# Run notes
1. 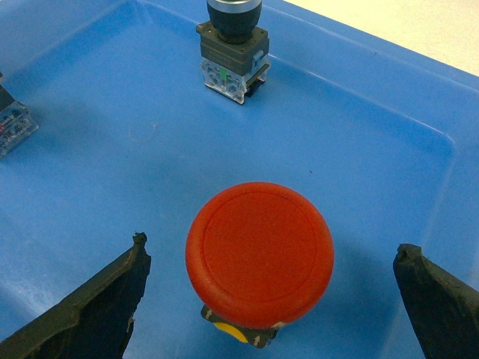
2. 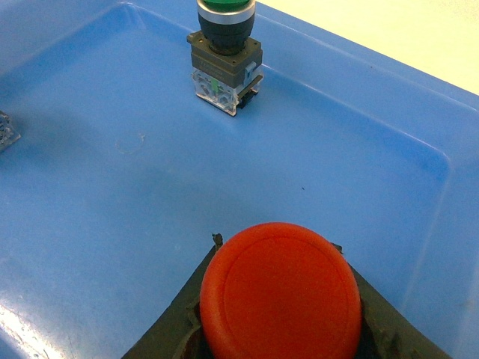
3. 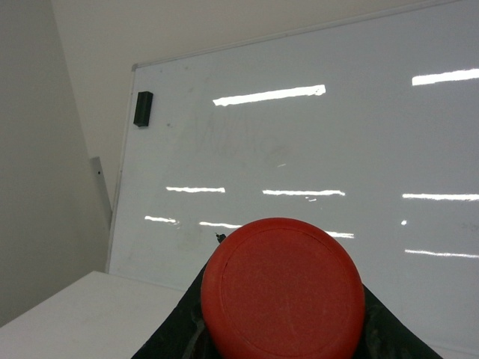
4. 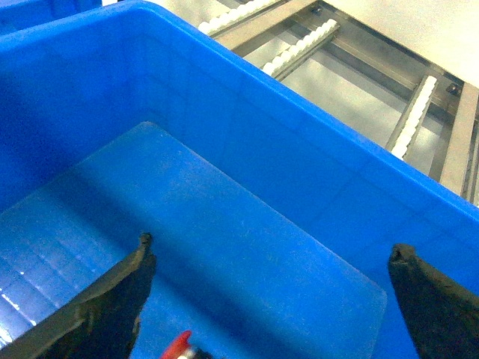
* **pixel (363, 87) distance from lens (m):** 0.852
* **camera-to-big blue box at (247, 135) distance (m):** 0.329
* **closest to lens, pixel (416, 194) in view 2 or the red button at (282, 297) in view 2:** red button at (282, 297) in view 2
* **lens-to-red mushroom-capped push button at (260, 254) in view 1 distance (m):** 0.077
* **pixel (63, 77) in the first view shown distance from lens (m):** 0.213
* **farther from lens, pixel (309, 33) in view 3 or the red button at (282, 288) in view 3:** pixel (309, 33) in view 3
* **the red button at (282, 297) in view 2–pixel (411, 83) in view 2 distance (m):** 0.170
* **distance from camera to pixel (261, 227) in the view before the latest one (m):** 0.077
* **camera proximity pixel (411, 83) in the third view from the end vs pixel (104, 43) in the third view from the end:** pixel (411, 83) in the third view from the end
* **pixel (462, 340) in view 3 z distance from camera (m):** 0.601
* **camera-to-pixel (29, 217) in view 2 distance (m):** 0.156
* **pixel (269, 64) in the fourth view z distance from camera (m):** 0.596
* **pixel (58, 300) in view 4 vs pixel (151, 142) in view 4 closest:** pixel (58, 300) in view 4
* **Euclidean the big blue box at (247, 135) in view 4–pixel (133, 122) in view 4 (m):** 0.171
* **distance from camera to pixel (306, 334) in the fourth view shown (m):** 0.320
